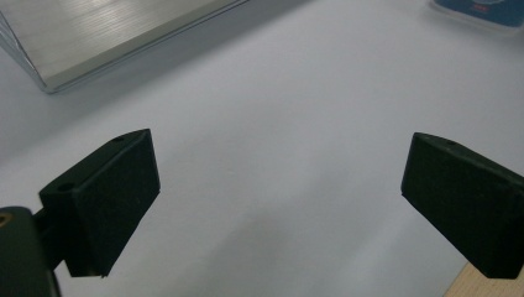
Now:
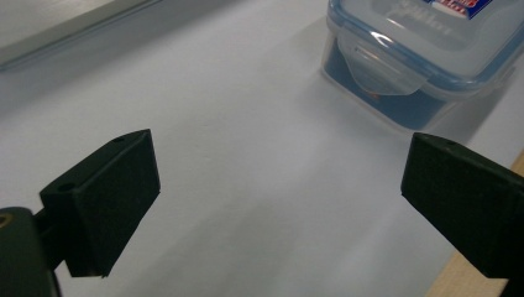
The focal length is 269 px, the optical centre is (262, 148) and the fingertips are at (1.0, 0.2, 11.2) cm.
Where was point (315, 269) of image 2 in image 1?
[323, 276]
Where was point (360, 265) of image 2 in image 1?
[367, 273]
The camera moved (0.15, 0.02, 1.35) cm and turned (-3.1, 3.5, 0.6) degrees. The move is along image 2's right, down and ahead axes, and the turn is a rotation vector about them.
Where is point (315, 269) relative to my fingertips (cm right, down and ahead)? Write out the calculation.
Match in image 1: (323, 276)
Lens distortion: small
With the camera's turn undone = (323, 276) rotated by (3.1, -3.5, -0.6) degrees = (306, 257)
Parallax in y = 257 − 269 = -12 px
Pixels from centre = 257 − 148 = 109 px
Depth = (focal length × move down − pixels from centre × move ahead) / parallax = (269 × 0.02 − 109 × 1.35) / (-12) = (5.38 − 147.15) / (-12) = -141.77 / (-12) = 11.8 cm
Right of the camera = (x − centre x) × depth / focal length = (315 − 262) × 11.8 / 269 = 2.3 cm
Down from the camera = (y − centre y) × depth / focal length = (269 − 148) × 11.8 / 269 = 5.3 cm
Offset = (right, down, depth) − fingertips = (2.3, 5.3, 11.8) − (1.0, 0.2, 11.2) = (1.3, 5.1, 0.6) cm
If I closed now, would that point be between the fingertips? no
